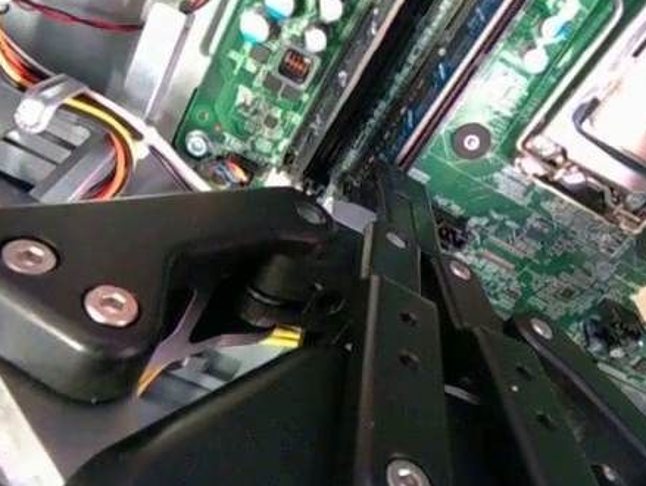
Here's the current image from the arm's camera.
In this photo, of point [367, 482] and point [443, 21], the more distant one is point [443, 21].
The depth of point [590, 315] minus the depth of point [436, 39] comes out to 51 mm.
The distance from point [436, 39] to point [69, 137] is 121 mm.
The picture puts point [365, 383] at a depth of 77 mm.
